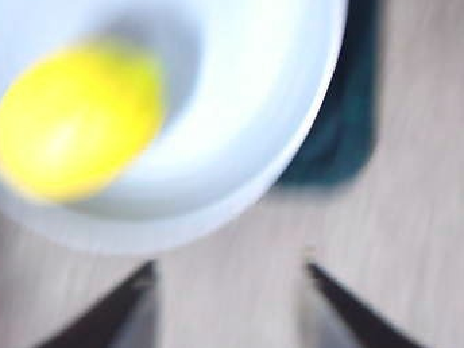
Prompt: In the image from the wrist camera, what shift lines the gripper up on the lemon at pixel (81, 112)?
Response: 55 millimetres to the left, 7 millimetres up

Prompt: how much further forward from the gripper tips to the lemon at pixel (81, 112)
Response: 110 millimetres

